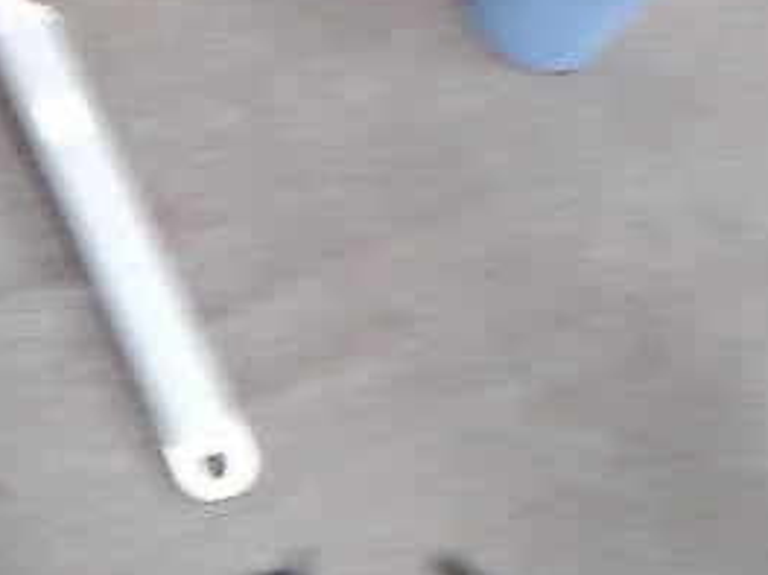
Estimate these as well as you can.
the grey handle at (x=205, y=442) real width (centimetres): 2.2
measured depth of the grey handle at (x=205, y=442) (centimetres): 36.2
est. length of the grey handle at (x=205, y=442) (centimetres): 16.2
